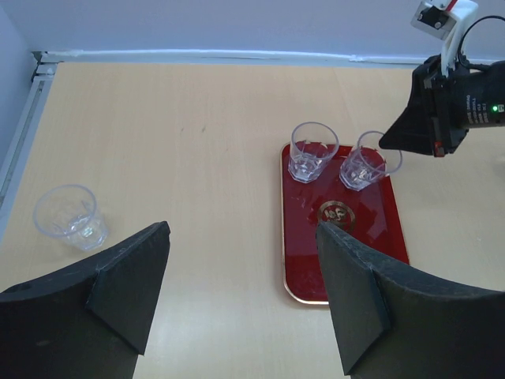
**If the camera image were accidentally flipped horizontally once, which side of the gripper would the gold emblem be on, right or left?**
left

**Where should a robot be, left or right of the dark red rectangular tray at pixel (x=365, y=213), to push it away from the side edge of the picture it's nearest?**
right

